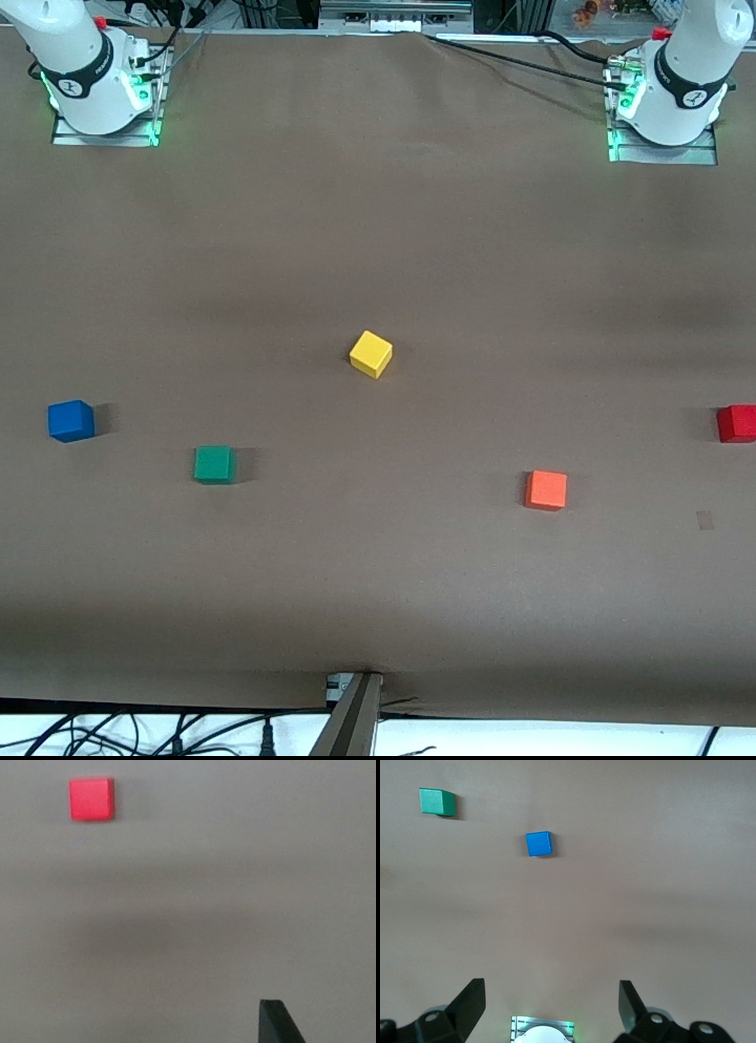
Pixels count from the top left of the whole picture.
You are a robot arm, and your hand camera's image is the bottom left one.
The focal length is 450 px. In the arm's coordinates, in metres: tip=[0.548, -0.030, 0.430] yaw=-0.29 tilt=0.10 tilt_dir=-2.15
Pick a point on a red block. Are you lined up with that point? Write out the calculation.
Red block: pixel (91, 799)
Going straight down, the gripper lands at: (157, 824)
Error right in the picture ≈ -0.077 m
Error up in the picture ≈ 0.039 m
Picture right, in the arm's axes = (cos(yaw), sin(yaw)) = (cos(-0.29), sin(-0.29)) = (0.958, -0.286)
Picture up, in the arm's axes = (-sin(yaw), cos(yaw)) = (0.286, 0.958)
Move = error right × picture right + error up × picture up = -0.077 × (0.958, -0.286) + 0.039 × (0.286, 0.958) = (-0.063, 0.059) m
Target = tip + move = (0.548, -0.030) + (-0.063, 0.059) = (0.485, 0.029) m
Length of the move = √((-0.063)² + 0.059²) = 0.086 m
Lined up (within 0.02 m)? 0.086 ≥ 0.02, so no
